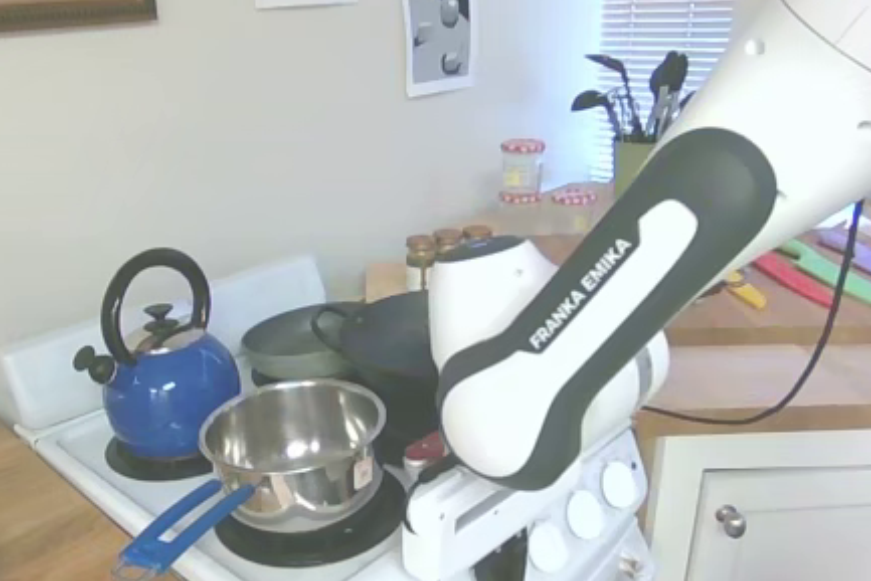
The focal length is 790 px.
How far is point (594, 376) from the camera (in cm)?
43.2
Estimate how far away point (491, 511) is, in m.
0.64
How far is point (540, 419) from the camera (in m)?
0.46
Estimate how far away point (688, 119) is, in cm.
39.3
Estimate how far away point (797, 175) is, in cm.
36.5
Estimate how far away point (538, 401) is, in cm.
45.4
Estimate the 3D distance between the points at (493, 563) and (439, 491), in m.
0.11
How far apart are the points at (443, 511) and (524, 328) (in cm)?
20.4
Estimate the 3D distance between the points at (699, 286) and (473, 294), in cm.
19.3
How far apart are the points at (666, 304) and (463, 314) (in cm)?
19.3
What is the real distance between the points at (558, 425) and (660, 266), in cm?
11.0
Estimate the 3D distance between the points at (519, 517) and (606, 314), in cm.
29.8
